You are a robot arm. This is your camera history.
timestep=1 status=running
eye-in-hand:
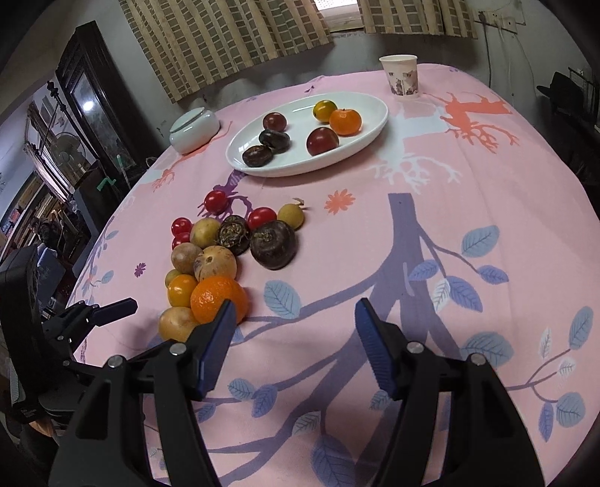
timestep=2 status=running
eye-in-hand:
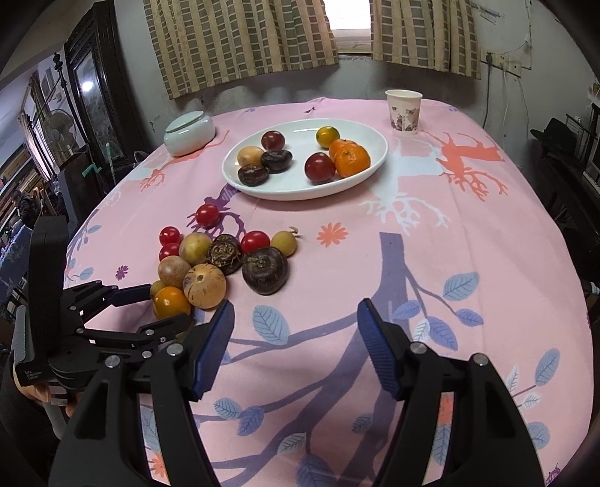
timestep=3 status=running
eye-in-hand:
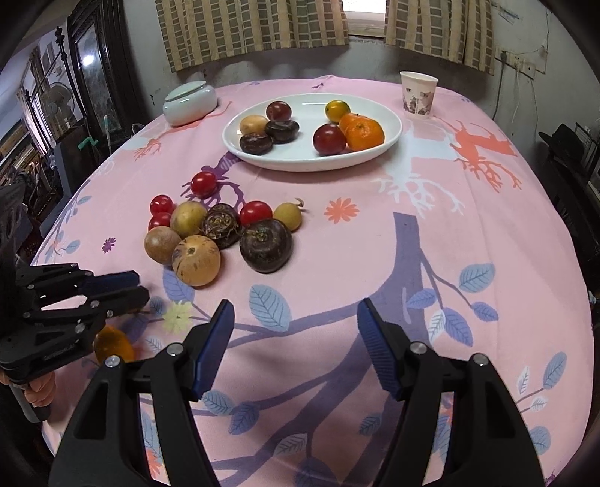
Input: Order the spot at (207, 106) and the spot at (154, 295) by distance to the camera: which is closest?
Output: the spot at (154, 295)
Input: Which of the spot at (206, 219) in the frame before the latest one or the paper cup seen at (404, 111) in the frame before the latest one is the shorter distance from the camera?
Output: the spot at (206, 219) in the frame before the latest one
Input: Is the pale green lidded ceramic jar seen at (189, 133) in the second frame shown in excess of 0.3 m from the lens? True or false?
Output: true
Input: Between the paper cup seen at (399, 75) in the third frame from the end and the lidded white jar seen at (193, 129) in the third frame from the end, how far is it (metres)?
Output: 0.463 m
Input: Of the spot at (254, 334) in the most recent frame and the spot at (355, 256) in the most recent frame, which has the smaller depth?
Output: the spot at (254, 334) in the most recent frame
